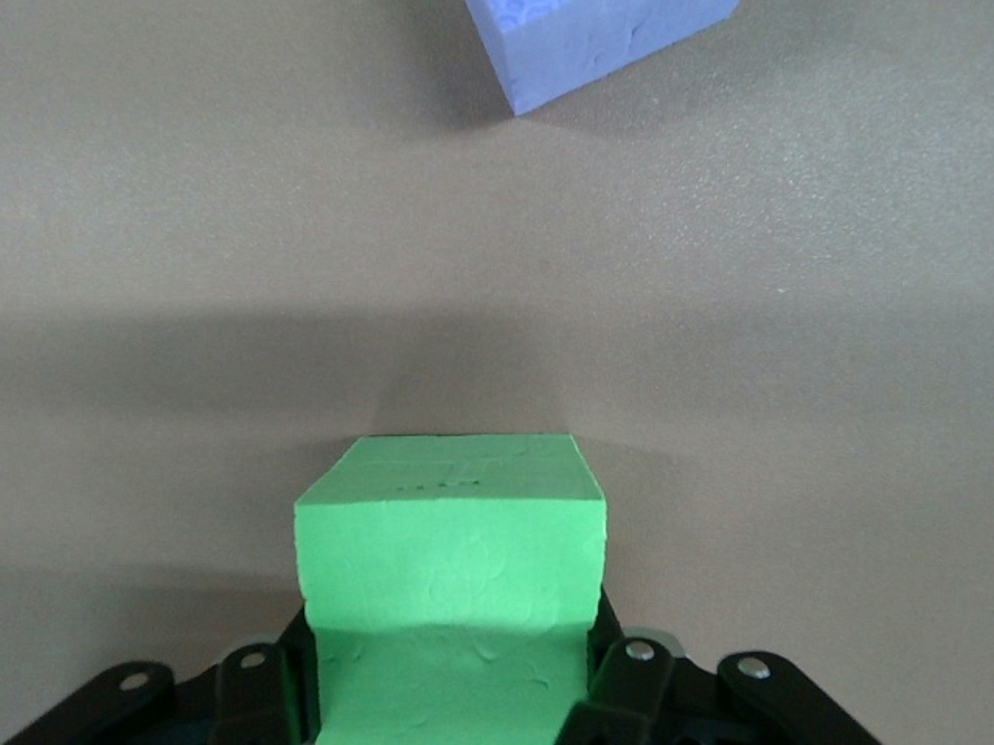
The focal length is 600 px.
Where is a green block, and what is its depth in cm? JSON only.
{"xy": [451, 551], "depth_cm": 11.5}
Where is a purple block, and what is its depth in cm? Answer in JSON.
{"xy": [550, 47], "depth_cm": 11.8}
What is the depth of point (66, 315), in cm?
18.1
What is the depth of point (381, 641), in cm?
11.8
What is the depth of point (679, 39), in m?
0.154
